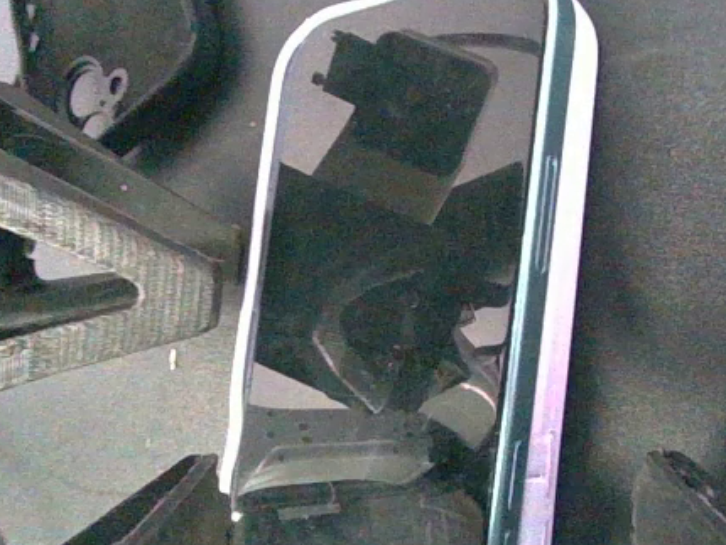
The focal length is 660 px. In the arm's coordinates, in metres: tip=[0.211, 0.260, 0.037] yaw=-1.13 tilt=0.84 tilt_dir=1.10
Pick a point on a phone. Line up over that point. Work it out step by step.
Phone: pixel (399, 390)
Where the gripper would land: (473, 478)
Gap right in the picture ≈ -0.015 m
Gap up in the picture ≈ 0.014 m
Picture right, in the arm's axes = (cos(yaw), sin(yaw)) = (cos(-1.13), sin(-1.13)) = (0.427, -0.904)
Picture up, in the arm's axes = (-sin(yaw), cos(yaw)) = (0.904, 0.427)
Move = gap right · picture right + gap up · picture up = -0.015 · (0.427, -0.904) + 0.014 · (0.904, 0.427) = (0.006, 0.020) m
New position = tip + move = (0.211, 0.260) + (0.006, 0.020) = (0.217, 0.280) m
Distance to move = √(0.006² + 0.020²) = 0.021 m
Lined up to begin with (within 0.02 m)? 0.021 ≥ 0.02, so no
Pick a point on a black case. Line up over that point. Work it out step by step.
Black case: pixel (113, 19)
Where the gripper would land: (473, 478)
Gap right in the picture ≈ -0.141 m
Gap up in the picture ≈ 0.133 m
Picture right, in the arm's axes = (cos(yaw), sin(yaw)) = (cos(-1.13), sin(-1.13)) = (0.427, -0.904)
Picture up, in the arm's axes = (-sin(yaw), cos(yaw)) = (0.904, 0.427)
Move = gap right · picture right + gap up · picture up = -0.141 · (0.427, -0.904) + 0.133 · (0.904, 0.427) = (0.060, 0.184) m
New position = tip + move = (0.211, 0.260) + (0.060, 0.184) = (0.271, 0.444) m
Distance to move = √(0.060² + 0.184²) = 0.194 m
Lined up to begin with (within 0.02 m)? 0.194 ≥ 0.02, so no
